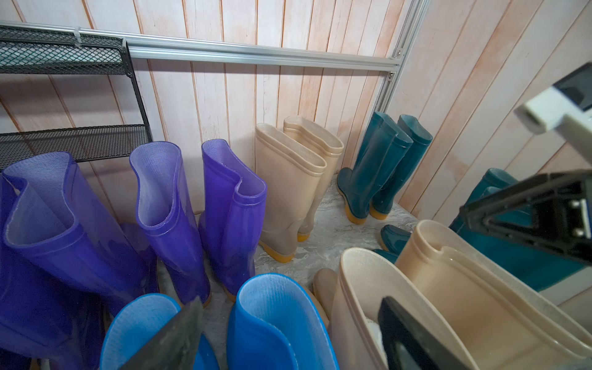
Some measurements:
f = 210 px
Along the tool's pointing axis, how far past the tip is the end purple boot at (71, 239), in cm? ~8.3 centimeters
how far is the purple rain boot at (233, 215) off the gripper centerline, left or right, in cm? 7.4 centimeters to the left
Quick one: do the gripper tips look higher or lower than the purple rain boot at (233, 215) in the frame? lower
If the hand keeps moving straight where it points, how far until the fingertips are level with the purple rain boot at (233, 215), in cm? ~16.3 centimeters
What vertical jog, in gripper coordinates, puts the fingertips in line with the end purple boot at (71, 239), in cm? 3.2 centimeters down
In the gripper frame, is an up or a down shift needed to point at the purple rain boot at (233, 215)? down
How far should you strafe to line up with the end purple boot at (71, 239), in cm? 19.6 centimeters to the left
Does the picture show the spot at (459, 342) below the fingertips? yes
